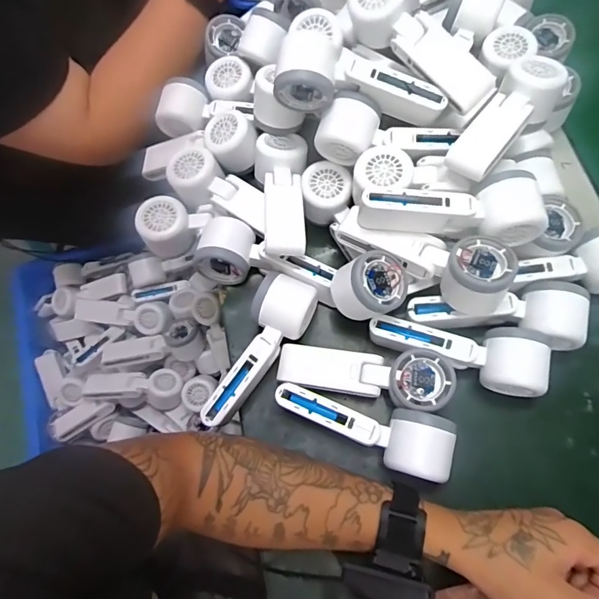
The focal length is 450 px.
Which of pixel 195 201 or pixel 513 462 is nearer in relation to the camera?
pixel 513 462

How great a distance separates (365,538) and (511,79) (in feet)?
1.487

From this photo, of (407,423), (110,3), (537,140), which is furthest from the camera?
(110,3)

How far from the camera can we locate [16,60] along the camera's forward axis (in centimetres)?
66.2

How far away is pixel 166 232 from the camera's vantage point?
19.56 inches

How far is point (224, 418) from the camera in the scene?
427 mm

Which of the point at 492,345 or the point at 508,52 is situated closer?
the point at 492,345

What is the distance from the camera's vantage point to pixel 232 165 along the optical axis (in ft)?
1.700

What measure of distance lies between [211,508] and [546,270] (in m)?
0.378

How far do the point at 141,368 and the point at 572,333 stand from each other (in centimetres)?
66.2

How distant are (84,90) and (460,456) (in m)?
0.594

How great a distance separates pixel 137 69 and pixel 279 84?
245 millimetres

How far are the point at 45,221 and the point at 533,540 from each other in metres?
0.912

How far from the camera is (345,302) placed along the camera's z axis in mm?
444

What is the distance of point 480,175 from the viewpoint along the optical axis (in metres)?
0.411

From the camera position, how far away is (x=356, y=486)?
37.3cm

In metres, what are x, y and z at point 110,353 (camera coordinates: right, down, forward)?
(-0.319, 0.091, 0.760)

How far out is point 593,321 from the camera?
462 mm

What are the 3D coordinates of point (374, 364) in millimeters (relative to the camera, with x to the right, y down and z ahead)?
(73, 63, 439)

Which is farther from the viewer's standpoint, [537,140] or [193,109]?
[193,109]

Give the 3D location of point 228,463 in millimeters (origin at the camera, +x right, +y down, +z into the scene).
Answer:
(-59, 137, 376)

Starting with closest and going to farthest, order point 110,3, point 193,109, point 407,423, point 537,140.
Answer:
point 407,423
point 537,140
point 193,109
point 110,3

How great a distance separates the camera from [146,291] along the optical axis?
798 millimetres
